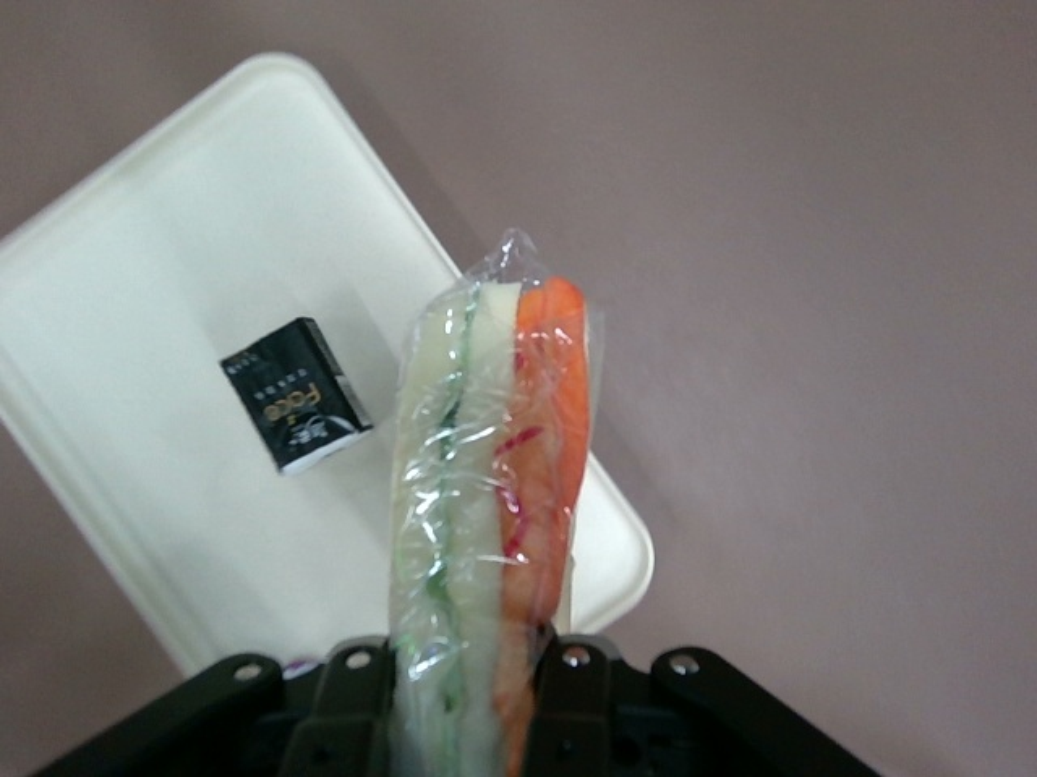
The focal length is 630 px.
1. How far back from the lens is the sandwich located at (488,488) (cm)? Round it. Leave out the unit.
14
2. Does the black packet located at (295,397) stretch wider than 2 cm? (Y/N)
Y
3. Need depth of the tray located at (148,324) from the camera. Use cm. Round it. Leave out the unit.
37
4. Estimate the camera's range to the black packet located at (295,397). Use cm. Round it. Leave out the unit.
34
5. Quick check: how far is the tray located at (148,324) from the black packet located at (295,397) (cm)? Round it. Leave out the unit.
11
